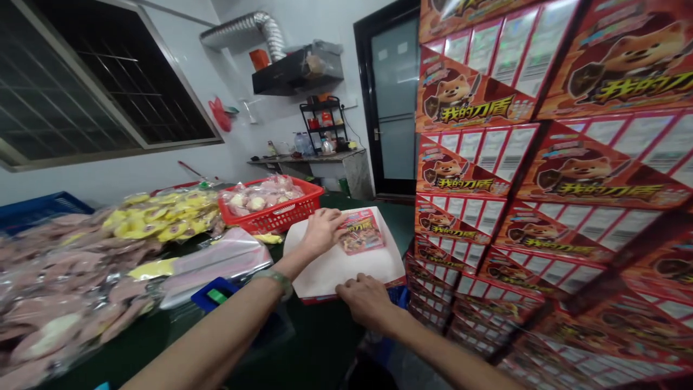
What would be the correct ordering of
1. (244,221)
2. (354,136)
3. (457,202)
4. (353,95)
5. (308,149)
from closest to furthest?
(457,202)
(244,221)
(353,95)
(354,136)
(308,149)

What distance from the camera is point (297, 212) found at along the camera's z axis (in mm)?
594

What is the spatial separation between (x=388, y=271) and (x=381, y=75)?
193.5cm

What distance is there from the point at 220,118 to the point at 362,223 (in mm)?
2554

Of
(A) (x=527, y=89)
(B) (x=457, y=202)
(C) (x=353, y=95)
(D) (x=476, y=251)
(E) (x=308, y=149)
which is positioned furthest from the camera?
(E) (x=308, y=149)

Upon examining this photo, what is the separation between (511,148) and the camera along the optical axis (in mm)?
262

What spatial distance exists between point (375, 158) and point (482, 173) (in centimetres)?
177.7

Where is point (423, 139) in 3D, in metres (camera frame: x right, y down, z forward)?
(0.147, -0.133, 0.309)

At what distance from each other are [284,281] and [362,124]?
1.893 m

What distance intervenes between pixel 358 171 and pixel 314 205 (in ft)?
4.317

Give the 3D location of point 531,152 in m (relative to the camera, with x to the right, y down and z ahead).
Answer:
(0.279, -0.084, 0.252)

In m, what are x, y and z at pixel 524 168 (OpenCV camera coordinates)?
(0.286, -0.056, 0.268)

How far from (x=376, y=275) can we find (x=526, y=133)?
1.372 ft

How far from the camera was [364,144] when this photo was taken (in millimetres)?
1852

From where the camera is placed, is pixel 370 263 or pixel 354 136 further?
pixel 354 136

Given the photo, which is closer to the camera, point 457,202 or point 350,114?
point 457,202

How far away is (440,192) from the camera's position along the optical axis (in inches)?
13.81

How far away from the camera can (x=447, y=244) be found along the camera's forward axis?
435 mm

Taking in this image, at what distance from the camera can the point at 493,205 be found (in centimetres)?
31.8

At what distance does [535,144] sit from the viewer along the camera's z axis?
245 millimetres

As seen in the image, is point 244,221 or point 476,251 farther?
point 244,221

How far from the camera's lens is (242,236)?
0.535 m

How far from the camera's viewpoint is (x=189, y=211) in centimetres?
69.3
